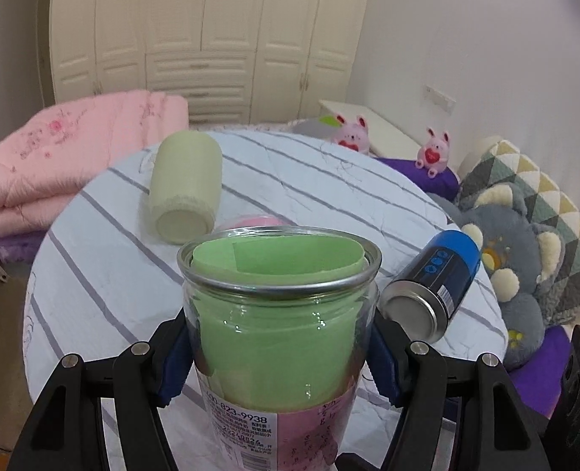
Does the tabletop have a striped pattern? Yes, the tabletop is marked with stripes.
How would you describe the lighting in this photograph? The scene is lit by soft, fairly even indoor light.
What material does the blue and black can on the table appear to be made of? Metal
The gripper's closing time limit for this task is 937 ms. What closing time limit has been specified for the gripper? 937 ms
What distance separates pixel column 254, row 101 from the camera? About 1774 millimeters
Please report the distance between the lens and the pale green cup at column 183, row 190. About 205 millimeters
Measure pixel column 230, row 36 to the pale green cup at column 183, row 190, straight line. About 1781 millimeters
